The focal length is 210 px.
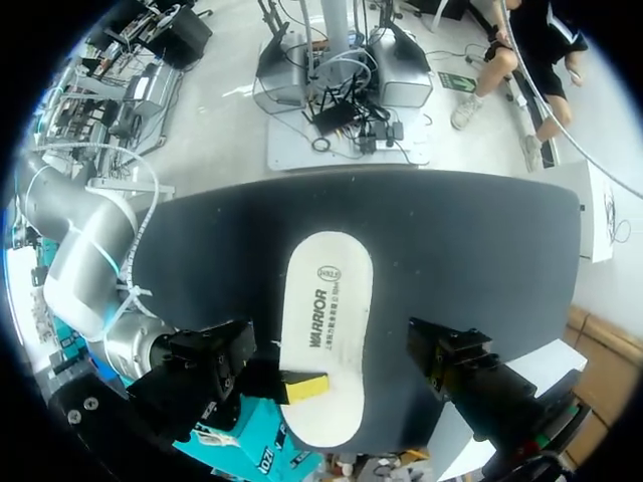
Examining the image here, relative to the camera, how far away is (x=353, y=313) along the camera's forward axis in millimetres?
155

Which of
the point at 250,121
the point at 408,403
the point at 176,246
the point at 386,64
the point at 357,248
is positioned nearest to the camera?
the point at 357,248

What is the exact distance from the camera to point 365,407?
0.988ft

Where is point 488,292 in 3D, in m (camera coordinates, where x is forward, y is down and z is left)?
(0.269, 0.090, -0.280)

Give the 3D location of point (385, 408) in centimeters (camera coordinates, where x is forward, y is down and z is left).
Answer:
(29.4, 31.8, -11.9)

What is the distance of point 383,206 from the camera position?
308mm

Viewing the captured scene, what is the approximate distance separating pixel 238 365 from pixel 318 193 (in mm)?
285

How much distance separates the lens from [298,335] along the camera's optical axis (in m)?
0.16

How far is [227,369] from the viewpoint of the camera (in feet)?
0.20

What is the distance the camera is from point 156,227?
401mm

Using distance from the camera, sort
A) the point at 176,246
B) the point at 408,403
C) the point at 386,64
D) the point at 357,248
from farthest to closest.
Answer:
the point at 386,64, the point at 176,246, the point at 408,403, the point at 357,248

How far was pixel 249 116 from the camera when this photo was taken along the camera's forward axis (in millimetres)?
1086

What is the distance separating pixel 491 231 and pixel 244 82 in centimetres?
155.9

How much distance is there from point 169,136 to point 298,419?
1837mm

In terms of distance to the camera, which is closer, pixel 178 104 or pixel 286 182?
pixel 286 182

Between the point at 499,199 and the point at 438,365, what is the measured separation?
0.34 m

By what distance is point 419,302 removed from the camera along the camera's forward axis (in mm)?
293

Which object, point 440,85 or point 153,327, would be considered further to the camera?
point 440,85

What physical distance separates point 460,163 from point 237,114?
133.6 centimetres

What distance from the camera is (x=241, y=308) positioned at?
348 mm

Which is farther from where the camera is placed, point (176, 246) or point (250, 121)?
point (250, 121)

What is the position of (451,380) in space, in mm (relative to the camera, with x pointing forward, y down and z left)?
(61, 57, -53)

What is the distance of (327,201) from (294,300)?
19.7cm
